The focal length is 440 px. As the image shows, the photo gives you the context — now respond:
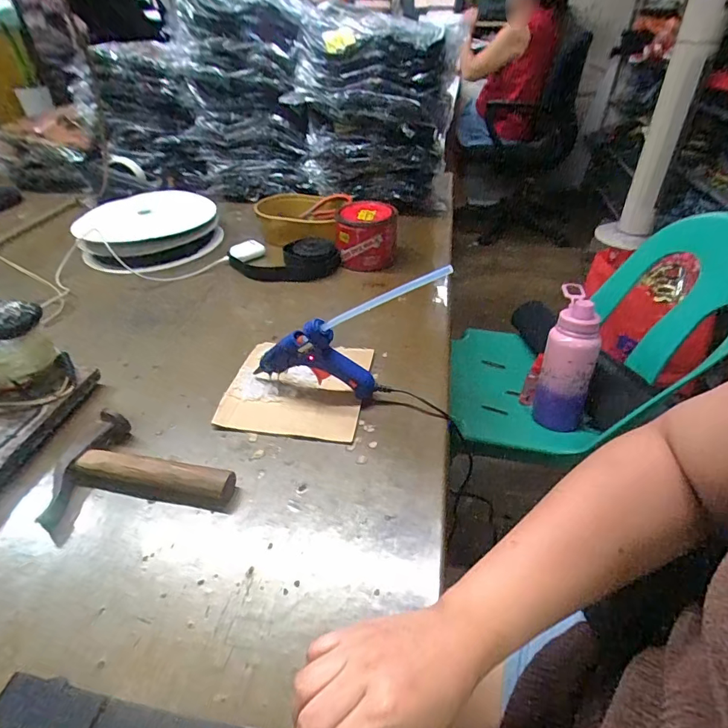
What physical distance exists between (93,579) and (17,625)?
0.176 ft

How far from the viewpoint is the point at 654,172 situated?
1.712 metres

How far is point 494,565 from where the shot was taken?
0.313m

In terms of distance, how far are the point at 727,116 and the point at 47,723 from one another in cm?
254.2

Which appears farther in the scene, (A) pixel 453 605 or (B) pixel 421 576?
(B) pixel 421 576

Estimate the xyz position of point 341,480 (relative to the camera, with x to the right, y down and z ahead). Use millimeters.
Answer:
(-21, 114, 432)

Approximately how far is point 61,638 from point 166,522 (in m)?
0.104

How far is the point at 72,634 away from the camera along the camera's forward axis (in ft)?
1.080

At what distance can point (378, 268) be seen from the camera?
0.788m

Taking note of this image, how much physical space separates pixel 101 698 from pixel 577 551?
0.336m

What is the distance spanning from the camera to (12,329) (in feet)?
1.451

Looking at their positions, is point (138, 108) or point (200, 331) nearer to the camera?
point (200, 331)

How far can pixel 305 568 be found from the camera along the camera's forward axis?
1.192ft

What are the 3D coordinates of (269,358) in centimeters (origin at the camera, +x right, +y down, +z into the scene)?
(-10.7, -0.7, 50.3)

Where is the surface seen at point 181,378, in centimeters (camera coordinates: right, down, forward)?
(-23.1, 1.9, 56.1)

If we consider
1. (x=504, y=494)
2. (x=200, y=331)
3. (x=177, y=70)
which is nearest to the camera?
(x=200, y=331)

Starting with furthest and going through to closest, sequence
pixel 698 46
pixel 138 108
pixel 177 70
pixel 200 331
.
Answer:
pixel 698 46 → pixel 138 108 → pixel 177 70 → pixel 200 331

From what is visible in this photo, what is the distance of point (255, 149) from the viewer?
1.008 metres

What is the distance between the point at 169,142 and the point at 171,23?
23.9 cm

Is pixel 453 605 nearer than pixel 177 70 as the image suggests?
Yes

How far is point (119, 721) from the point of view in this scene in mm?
288

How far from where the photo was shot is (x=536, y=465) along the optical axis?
32.29 inches

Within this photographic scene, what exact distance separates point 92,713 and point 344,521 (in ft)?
0.695
